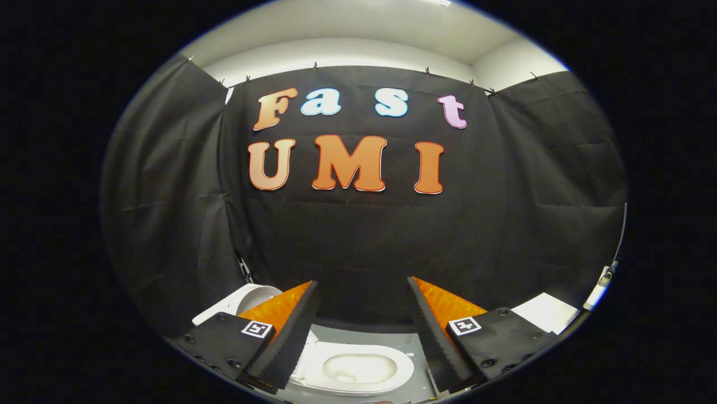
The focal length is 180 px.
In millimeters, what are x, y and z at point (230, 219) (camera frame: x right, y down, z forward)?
(-893, 78, 996)

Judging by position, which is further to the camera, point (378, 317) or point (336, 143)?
point (378, 317)

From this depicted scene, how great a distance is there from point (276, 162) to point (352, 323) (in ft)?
4.521

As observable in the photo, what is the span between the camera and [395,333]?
1.089 metres

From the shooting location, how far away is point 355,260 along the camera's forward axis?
3.328 feet

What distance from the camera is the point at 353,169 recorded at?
95.5cm

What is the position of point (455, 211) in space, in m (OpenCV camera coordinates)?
(0.533, 0.015, 0.979)

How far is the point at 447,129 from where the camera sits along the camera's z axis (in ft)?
3.143

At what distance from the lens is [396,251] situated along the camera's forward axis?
99.5 cm

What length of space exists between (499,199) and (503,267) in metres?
0.534

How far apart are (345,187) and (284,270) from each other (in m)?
0.762

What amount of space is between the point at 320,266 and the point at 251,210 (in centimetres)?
60.8

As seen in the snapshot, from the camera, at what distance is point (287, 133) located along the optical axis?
947mm

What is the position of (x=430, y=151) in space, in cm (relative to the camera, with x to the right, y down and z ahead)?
(38.4, -38.0, 96.1)

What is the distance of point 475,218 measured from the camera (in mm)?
977

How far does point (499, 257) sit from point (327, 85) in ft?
5.795

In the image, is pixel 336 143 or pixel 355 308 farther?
pixel 355 308

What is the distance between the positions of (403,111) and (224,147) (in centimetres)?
121.4

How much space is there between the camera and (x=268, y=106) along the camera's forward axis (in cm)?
93.3

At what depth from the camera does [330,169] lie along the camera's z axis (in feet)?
3.143
